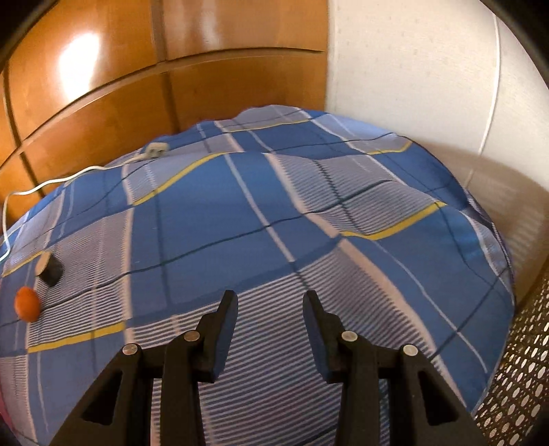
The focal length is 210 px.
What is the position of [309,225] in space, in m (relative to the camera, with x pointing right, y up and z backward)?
(0.033, 0.012, -0.176)

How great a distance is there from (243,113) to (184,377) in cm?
46.1

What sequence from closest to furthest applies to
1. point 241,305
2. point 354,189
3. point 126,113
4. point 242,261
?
1. point 241,305
2. point 242,261
3. point 354,189
4. point 126,113

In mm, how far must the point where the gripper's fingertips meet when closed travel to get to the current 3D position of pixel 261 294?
9

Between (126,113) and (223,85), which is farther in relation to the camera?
(223,85)

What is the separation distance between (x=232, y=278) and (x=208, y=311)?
1.14 inches

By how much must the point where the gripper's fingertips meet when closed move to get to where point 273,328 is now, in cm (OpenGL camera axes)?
(0.1, -1.7, 1.0)

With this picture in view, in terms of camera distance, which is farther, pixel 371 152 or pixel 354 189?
pixel 371 152

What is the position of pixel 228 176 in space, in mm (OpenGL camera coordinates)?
(-42, 63, -203)

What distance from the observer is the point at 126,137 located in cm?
31.8

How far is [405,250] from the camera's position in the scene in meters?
0.152

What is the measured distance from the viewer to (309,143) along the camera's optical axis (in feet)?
0.959

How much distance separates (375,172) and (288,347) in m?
0.233

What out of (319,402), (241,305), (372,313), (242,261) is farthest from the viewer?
(242,261)

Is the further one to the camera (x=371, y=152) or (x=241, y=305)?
(x=371, y=152)

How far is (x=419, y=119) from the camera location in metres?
0.261

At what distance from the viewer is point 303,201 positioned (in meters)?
0.196

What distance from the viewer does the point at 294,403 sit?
0.284 ft

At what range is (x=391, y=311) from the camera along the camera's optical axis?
0.098 m

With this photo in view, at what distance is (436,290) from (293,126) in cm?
34.1

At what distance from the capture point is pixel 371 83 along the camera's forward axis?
0.315 metres

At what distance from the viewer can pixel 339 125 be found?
0.339 m

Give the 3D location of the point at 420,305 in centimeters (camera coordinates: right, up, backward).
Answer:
(8.9, -3.9, -9.7)

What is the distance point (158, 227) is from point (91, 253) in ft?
0.282

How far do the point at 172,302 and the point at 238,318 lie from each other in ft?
0.163

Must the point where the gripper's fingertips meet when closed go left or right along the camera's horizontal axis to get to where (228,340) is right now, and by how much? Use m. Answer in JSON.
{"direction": "left", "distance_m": 0.020}

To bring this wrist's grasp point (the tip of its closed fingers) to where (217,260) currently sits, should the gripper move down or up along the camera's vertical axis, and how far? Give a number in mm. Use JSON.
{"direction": "up", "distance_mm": 21}
